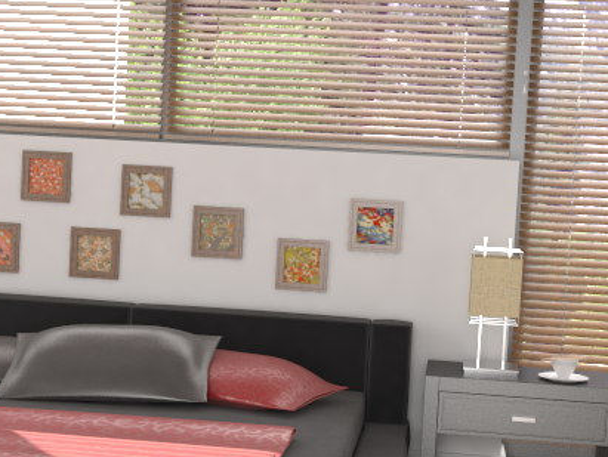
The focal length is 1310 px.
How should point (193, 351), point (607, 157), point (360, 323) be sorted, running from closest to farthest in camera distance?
point (193, 351)
point (360, 323)
point (607, 157)

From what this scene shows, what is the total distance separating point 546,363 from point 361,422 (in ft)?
3.22

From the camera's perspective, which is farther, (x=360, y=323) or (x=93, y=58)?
(x=93, y=58)

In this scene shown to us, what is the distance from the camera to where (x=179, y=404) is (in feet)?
14.5

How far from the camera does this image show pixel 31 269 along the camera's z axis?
17.2 ft

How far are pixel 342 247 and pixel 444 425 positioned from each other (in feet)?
2.77

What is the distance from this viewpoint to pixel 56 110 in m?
5.54

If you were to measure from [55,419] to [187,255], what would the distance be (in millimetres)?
1370

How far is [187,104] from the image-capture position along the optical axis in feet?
17.8

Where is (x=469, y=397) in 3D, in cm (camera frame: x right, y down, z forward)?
(58, 59, 461)

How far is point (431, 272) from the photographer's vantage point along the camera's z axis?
5051mm

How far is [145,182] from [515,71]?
1544 millimetres

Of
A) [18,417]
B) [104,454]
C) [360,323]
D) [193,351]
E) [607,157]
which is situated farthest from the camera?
[607,157]

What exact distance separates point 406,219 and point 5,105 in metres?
1.77

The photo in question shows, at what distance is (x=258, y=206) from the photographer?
512 cm

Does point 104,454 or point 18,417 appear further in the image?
point 18,417

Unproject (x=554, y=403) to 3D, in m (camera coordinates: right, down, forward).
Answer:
(0.87, 0.61, 4.58)

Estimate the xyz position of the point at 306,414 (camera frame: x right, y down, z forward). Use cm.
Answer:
(1, 62, 437)

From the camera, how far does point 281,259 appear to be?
5.11 meters

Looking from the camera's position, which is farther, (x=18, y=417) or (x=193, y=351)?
(x=193, y=351)

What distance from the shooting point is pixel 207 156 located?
513 cm

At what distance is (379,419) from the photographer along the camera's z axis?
193 inches

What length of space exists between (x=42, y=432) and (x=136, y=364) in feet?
2.25
